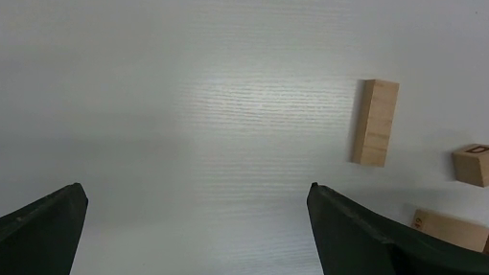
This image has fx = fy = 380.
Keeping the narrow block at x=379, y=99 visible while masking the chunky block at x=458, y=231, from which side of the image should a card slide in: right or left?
right
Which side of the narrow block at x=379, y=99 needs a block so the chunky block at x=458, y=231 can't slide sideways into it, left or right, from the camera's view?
right
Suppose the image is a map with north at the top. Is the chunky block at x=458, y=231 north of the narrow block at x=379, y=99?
no
